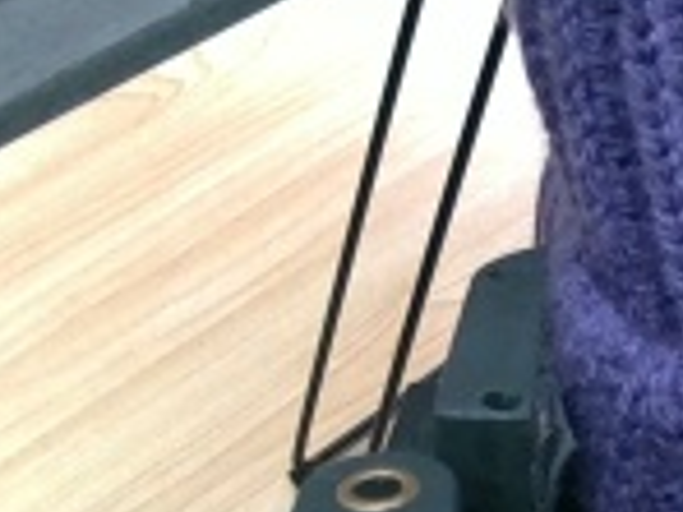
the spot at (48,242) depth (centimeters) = 39.9
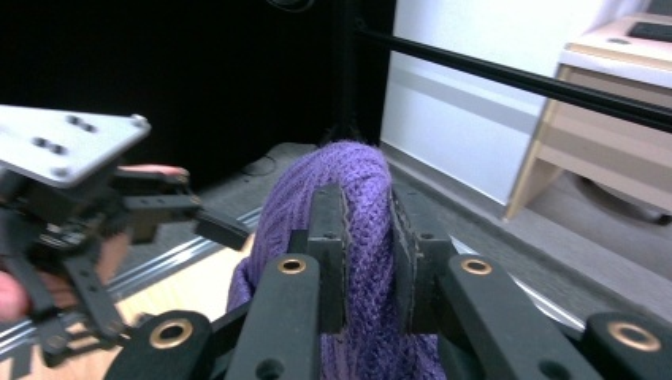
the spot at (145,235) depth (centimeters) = 23.4
